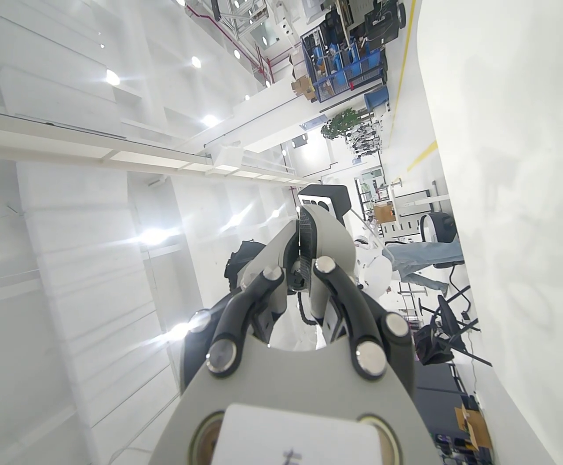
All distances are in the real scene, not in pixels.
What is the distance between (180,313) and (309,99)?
18.960 feet

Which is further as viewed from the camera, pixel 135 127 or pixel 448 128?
pixel 135 127

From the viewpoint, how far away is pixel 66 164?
3349 millimetres

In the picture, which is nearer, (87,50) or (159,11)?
(87,50)

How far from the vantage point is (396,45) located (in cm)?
326.9

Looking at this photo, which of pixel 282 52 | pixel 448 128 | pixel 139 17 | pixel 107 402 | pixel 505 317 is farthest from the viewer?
pixel 282 52

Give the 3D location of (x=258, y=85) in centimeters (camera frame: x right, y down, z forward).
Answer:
(-127.1, -421.6, 623.4)

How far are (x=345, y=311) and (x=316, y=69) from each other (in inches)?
219.75

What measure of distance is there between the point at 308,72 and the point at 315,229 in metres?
5.407

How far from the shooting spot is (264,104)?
206.09 inches

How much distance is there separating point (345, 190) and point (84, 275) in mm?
4839

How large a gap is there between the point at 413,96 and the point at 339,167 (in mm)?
3917

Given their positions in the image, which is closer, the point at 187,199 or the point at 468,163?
the point at 468,163

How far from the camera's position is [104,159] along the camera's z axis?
3.681m

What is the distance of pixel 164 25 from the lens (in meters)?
4.212

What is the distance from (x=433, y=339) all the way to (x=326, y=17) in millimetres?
5175

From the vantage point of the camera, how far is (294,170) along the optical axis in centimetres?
767.9

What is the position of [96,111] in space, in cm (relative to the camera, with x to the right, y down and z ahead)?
(-356.4, -185.9, 344.5)

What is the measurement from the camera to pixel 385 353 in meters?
0.064

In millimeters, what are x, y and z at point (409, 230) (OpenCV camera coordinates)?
(1870, 228, 3284)

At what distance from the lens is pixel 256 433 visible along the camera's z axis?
0.044 meters

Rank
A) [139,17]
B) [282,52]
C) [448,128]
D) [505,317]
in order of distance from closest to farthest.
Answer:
1. [505,317]
2. [448,128]
3. [139,17]
4. [282,52]

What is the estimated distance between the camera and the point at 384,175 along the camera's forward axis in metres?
6.109
